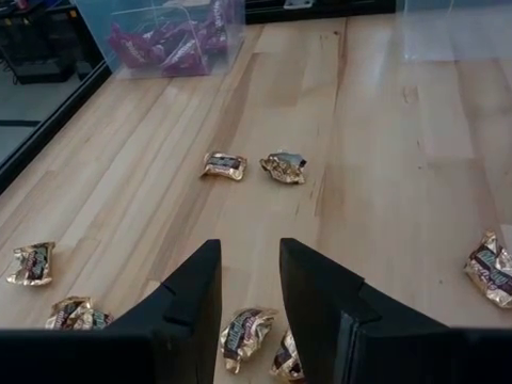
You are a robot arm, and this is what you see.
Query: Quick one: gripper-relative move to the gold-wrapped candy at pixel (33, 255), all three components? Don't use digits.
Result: Left: eighteen centimetres; down: eleven centimetres; forward: nineteen centimetres
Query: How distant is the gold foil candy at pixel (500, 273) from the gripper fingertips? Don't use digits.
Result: Twenty-three centimetres
